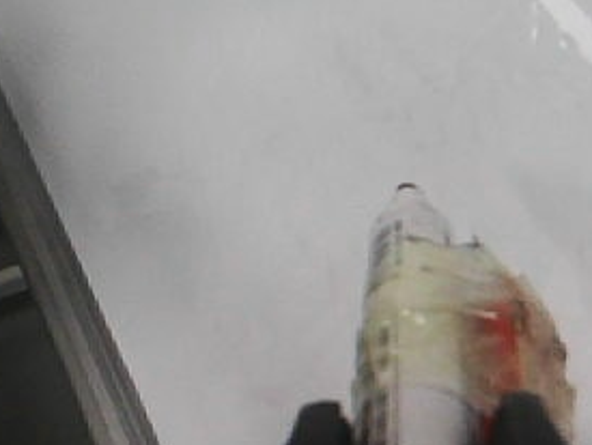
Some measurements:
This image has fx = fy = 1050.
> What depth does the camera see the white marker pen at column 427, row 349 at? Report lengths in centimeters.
roughly 12 centimeters
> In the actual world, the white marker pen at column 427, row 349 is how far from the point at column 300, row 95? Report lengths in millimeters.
roughly 179 millimeters
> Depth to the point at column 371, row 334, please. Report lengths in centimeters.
roughly 13 centimeters
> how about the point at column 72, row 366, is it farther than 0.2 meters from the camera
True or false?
true
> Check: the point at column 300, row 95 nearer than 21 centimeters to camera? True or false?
false
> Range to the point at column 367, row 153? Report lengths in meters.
roughly 0.27 meters
